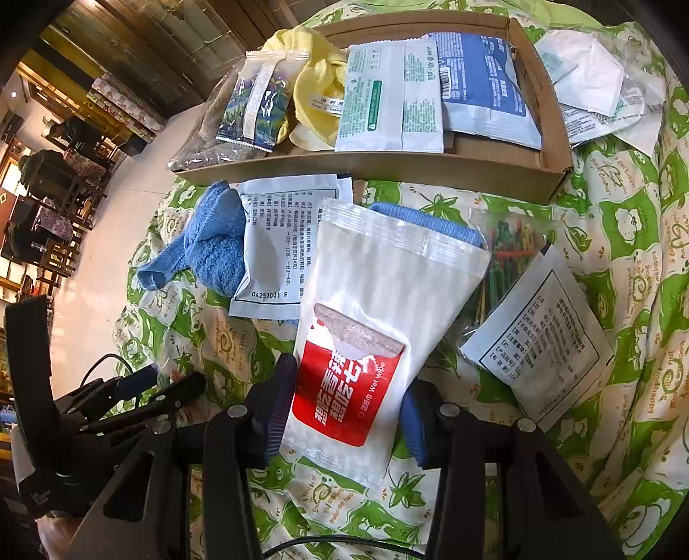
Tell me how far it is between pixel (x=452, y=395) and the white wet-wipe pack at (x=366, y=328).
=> 58 mm
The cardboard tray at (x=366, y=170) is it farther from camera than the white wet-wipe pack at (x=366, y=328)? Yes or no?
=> Yes
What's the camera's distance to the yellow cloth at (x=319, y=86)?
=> 147 mm
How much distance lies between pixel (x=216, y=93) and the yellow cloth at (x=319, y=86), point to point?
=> 127 mm
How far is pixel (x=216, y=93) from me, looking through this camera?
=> 188 mm
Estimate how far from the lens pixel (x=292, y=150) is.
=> 177 mm
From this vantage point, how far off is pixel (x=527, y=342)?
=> 102 mm
